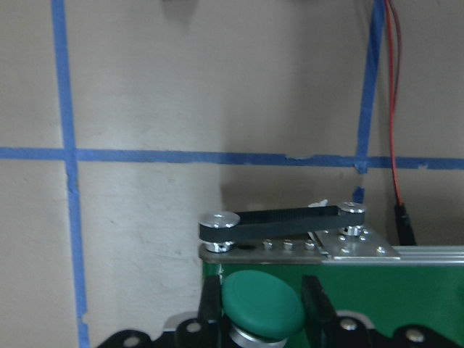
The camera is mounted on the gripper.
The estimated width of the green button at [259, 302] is 3.5 cm.
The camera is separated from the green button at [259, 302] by 13.8 cm.
